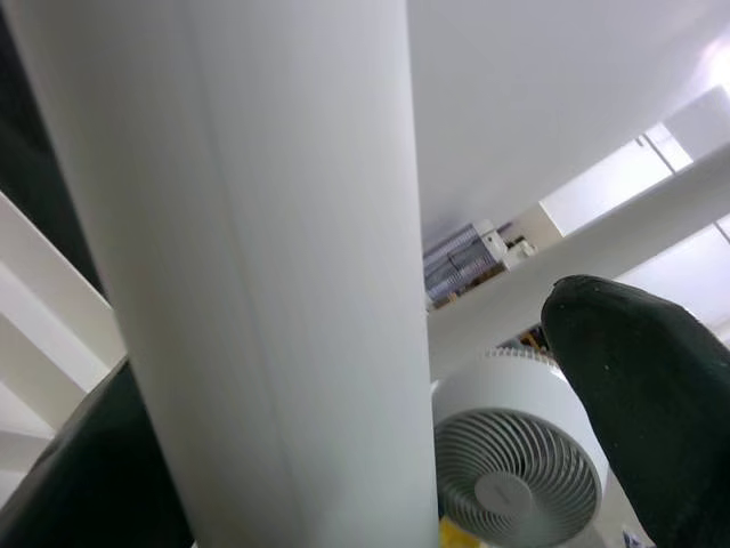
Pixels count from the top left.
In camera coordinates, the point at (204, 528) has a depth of 6.3cm.
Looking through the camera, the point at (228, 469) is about 6.0cm away.
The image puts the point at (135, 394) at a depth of 6.5cm.
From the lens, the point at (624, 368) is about 7.3cm away.
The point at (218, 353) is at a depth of 5.8cm.
